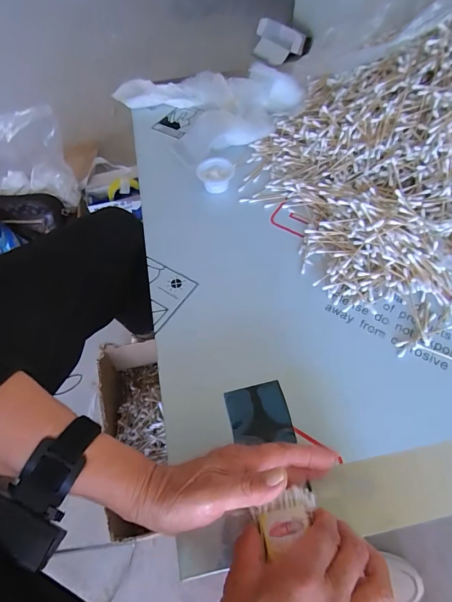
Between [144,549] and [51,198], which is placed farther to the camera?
[51,198]

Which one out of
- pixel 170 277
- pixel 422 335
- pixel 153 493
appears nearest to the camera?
pixel 153 493

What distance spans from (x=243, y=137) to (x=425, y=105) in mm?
252

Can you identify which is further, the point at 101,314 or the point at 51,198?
the point at 51,198

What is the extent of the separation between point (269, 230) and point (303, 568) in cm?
37.4

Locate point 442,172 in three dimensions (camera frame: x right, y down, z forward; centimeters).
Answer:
(27.5, -16.3, 44.8)

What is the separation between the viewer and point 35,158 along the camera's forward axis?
3.363ft

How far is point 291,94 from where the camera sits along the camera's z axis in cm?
60.9

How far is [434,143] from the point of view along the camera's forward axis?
1.391 feet

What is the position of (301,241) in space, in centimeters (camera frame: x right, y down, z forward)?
(9.9, -7.8, 46.2)

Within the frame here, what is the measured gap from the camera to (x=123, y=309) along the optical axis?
2.003 feet

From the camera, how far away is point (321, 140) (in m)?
0.51

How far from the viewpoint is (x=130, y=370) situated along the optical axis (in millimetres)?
854

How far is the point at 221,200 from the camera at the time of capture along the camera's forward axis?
515mm

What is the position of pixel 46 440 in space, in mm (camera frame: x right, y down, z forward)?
(-128, 99, 251)

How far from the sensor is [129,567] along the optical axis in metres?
0.66

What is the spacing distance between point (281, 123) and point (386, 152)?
0.605 feet

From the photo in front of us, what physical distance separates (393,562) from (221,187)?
27.37 inches

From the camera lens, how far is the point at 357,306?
1.351 feet

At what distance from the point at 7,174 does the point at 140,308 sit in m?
0.73

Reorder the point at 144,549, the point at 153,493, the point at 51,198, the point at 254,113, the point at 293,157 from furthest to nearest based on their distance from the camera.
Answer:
1. the point at 51,198
2. the point at 144,549
3. the point at 254,113
4. the point at 293,157
5. the point at 153,493

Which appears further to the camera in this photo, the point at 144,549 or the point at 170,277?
the point at 144,549

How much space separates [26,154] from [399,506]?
46.40 inches
